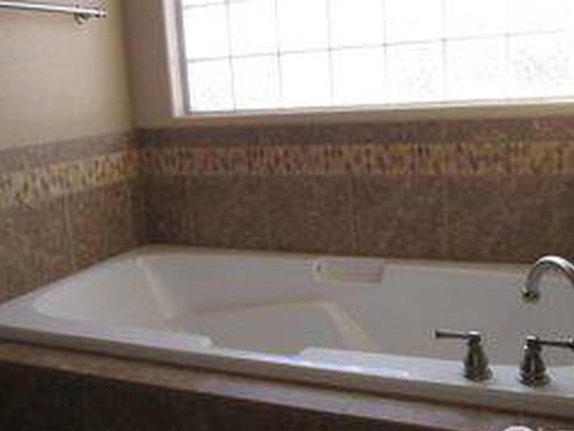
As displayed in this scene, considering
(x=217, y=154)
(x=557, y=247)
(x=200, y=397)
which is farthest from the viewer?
(x=217, y=154)

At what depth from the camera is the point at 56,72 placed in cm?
242

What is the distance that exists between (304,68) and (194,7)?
0.55 meters

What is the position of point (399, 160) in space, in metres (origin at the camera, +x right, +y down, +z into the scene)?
(0.40, -0.20, 2.40)

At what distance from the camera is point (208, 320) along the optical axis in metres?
2.61

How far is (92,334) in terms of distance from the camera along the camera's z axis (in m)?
1.86

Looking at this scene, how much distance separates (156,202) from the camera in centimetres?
287

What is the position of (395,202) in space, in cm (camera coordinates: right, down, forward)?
(39, -5, 244)

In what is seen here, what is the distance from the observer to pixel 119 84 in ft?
9.03

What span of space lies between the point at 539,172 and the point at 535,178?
0.02 metres

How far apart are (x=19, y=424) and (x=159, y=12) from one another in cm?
162

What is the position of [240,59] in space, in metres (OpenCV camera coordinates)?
(-0.19, -0.62, 2.71)

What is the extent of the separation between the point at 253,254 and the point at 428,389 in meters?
1.29

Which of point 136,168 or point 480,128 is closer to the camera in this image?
point 480,128

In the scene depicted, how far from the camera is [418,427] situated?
1359 mm

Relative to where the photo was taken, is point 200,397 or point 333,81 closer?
point 200,397

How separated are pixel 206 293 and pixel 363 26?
1179mm

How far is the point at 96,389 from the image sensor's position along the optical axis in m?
1.70

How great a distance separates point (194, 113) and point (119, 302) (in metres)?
0.82

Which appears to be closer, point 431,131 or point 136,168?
point 431,131

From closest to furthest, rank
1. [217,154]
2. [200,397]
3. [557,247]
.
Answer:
[200,397], [557,247], [217,154]

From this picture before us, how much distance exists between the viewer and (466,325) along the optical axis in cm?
226

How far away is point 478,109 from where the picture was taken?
2254 millimetres
